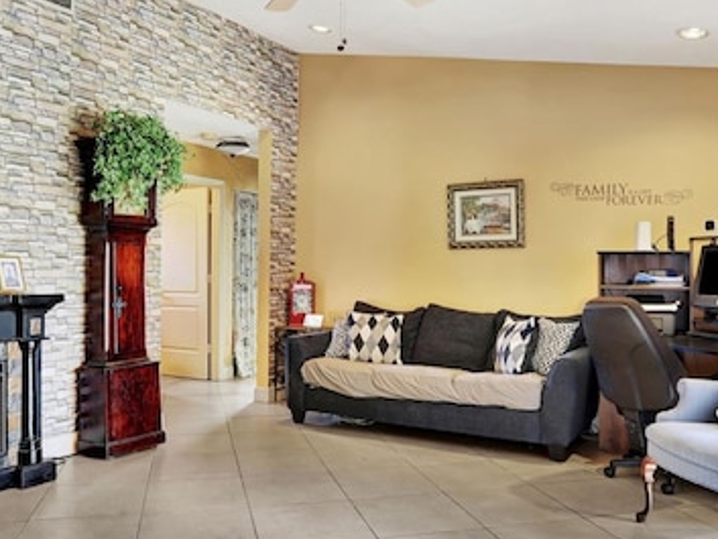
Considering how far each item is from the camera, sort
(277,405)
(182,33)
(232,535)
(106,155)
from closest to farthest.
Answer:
(232,535), (106,155), (182,33), (277,405)

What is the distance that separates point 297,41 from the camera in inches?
237

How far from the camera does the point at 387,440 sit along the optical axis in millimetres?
5033

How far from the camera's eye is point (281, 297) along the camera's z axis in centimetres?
639

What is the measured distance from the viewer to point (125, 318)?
4.56m

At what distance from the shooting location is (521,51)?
539 centimetres

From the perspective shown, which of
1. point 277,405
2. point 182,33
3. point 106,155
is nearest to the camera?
point 106,155

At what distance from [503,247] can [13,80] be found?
3.79 metres

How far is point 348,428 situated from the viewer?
214 inches

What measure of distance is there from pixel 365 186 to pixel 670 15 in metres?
2.86

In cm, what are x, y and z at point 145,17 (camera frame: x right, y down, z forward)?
(-153, -181, 496)

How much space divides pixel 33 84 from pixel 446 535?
3.53 metres

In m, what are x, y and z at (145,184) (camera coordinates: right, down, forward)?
(-1.39, -0.55, 4.47)

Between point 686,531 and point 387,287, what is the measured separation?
347cm

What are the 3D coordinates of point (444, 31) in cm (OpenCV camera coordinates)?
(63, -176, 513)

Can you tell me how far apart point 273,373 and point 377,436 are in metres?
1.53

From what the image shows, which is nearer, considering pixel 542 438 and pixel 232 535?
pixel 232 535

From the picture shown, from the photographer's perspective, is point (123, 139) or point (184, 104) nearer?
point (123, 139)

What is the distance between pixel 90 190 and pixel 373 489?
104 inches

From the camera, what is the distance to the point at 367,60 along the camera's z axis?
20.7ft

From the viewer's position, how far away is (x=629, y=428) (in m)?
4.54

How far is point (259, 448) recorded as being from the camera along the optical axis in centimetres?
471
